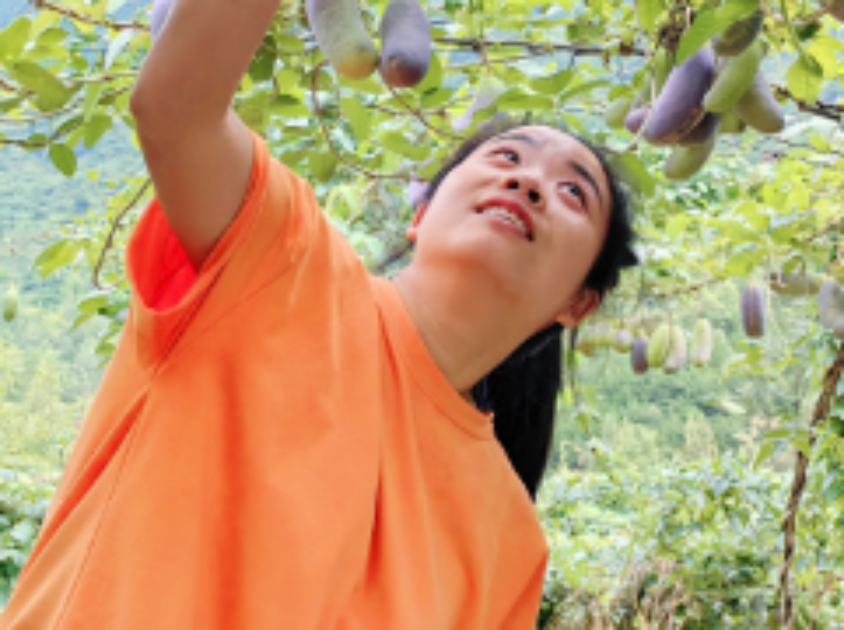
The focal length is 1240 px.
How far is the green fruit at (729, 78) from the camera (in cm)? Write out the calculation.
Opposite edges: (752, 42), (721, 114)
Actual size ≈ 9.4 cm
Size in pixels = √((752 - 721)² + (114 - 42)²) = 78 px
Distance from the camera = focal length · actual size / size in pixels = 1240 · 9.4 / 78 = 149.4 cm
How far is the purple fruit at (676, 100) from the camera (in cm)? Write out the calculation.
Opposite edges: (709, 47), (655, 144)
Actual size ≈ 13.9 cm
Size in pixels = √((709 - 655)² + (144 - 47)²) = 111 px
Distance from the camera = focal length · actual size / size in pixels = 1240 · 13.9 / 111 = 155.3 cm
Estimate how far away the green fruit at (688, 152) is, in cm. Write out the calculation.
Opposite edges: (664, 173), (720, 122)
Actual size ≈ 10.5 cm
Size in pixels = √((720 - 664)² + (173 - 122)²) = 76 px
Distance from the camera = focal length · actual size / size in pixels = 1240 · 10.5 / 76 = 171.3 cm
